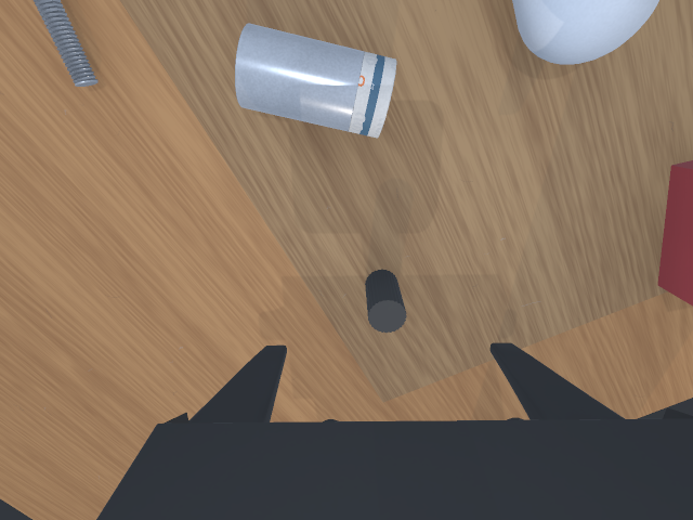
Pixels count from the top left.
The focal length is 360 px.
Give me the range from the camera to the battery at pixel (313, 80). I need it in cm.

11.2 centimetres

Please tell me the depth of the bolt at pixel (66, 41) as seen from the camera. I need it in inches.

4.9 inches

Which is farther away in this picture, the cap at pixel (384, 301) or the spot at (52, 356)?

the spot at (52, 356)

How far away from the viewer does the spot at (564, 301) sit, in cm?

17.4 centimetres

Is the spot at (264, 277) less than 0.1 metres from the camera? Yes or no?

no

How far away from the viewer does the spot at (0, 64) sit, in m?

0.135 metres

